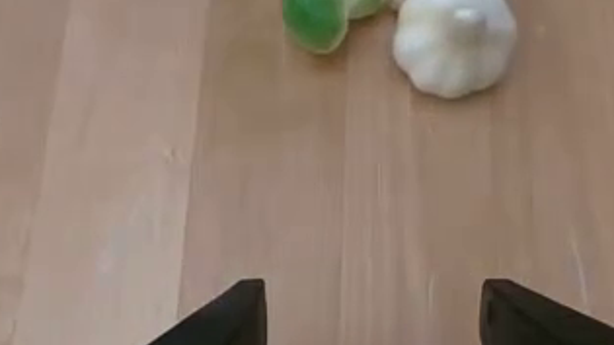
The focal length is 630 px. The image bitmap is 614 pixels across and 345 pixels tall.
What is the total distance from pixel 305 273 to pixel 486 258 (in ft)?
0.178

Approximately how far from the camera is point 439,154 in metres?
0.198

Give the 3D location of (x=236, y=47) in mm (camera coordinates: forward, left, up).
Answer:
(212, 23, 41)

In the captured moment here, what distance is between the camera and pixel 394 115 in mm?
203

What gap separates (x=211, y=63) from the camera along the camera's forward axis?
21.0 cm

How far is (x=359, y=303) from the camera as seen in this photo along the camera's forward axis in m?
0.182

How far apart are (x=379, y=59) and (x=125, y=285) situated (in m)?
0.107

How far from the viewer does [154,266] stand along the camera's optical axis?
187 mm

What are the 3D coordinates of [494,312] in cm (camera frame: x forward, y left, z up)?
(10.1, -3.0, -2.3)

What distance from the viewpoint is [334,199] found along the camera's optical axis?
0.635 ft

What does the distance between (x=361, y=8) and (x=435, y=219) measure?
7.1 cm

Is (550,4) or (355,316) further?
(550,4)

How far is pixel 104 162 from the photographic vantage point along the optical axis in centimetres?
19.9

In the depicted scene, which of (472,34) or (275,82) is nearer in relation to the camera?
(472,34)

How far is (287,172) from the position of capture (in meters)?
0.197
